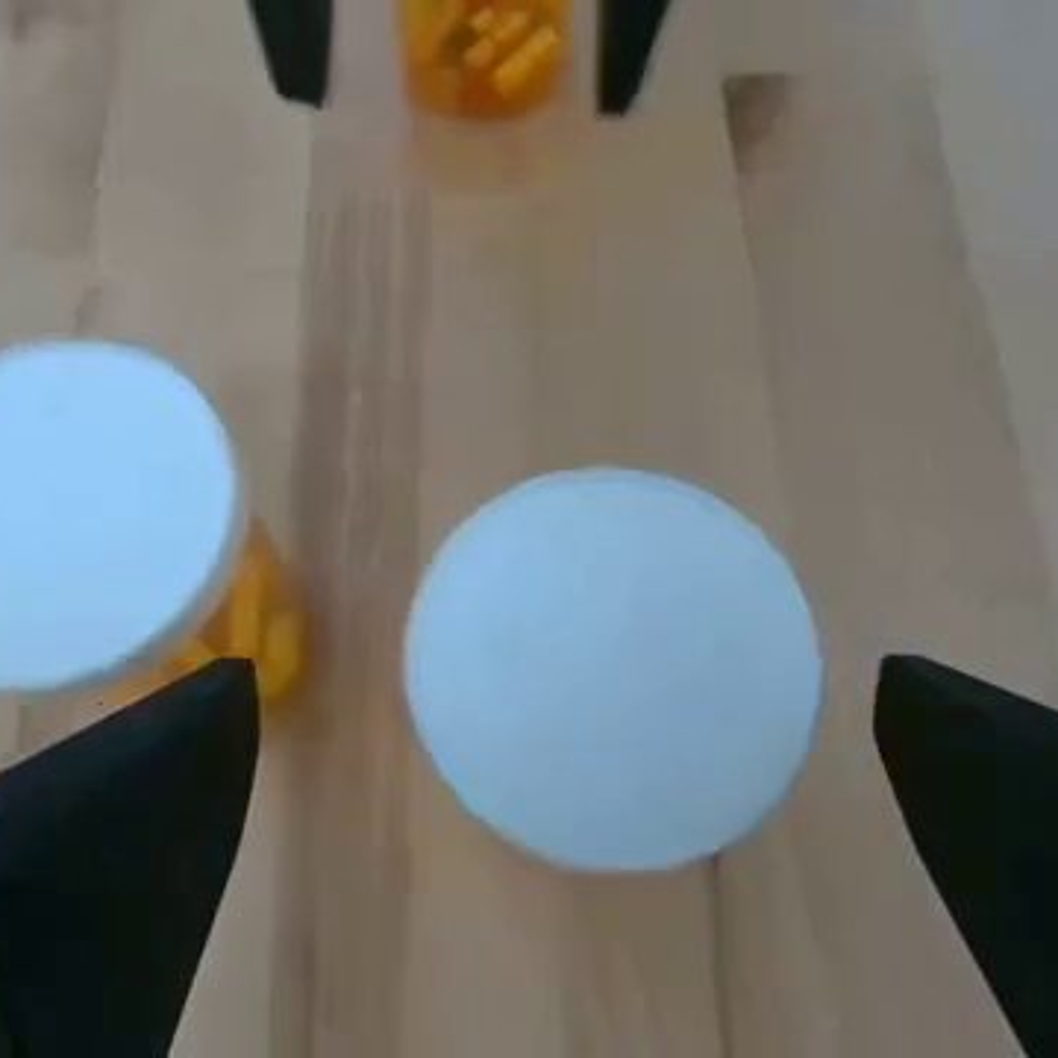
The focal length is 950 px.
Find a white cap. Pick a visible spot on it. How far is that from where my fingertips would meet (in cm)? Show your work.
Where the fingertips would meet: pixel (575, 704), depth: about 11.0 cm
White cap: pixel (612, 645), depth: about 9.9 cm
Ahead = object depth - fingertip depth = 9.9 - 11.0 = -1.1 cm
Right of the fingertips: about 0.3 cm
Down from the fingertips: about -0.8 cm
Straight-line distance = sqrt(ahead^2 + right^2 + down^2) = sqrt((-1.1)^2 + 0.3^2 + (-0.8)^2) = 1.4 cm
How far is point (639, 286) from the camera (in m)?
0.192
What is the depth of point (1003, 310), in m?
0.188
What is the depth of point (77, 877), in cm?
6.9
